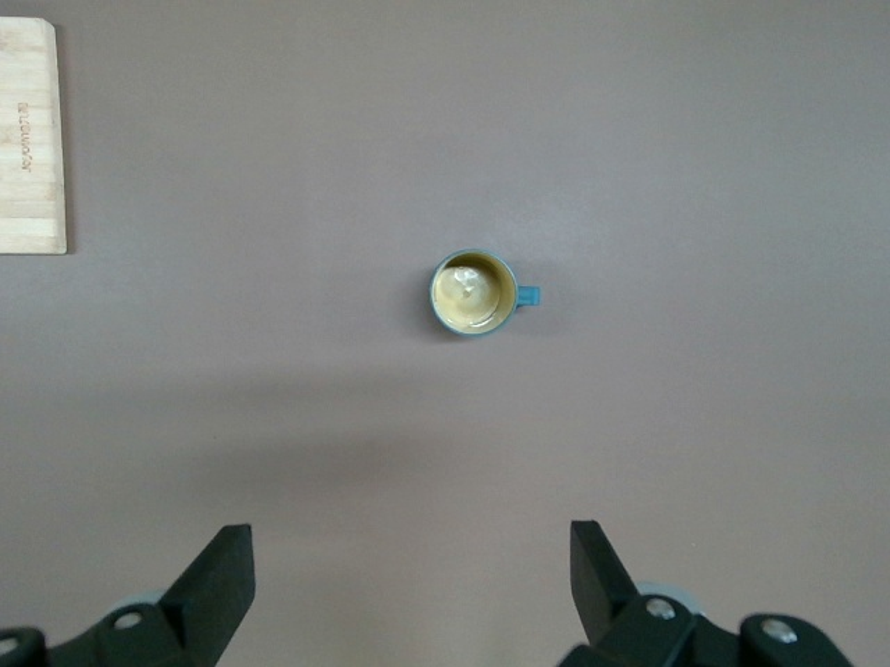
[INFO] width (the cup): 9.2 centimeters
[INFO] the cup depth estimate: 59.3 centimeters
